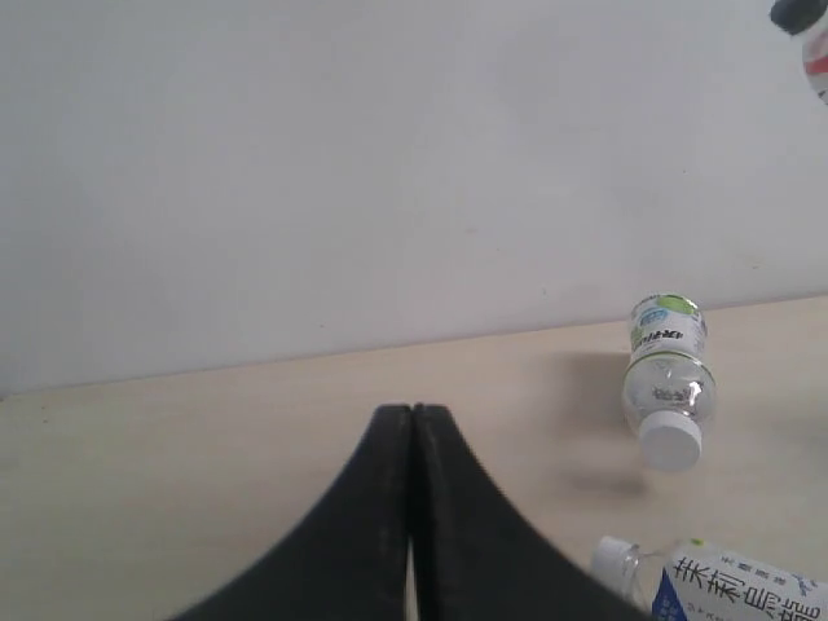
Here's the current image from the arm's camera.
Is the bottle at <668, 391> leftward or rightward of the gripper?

right

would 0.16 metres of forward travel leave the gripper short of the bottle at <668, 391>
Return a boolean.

True

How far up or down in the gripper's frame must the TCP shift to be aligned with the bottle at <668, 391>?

Down: 0.162 metres

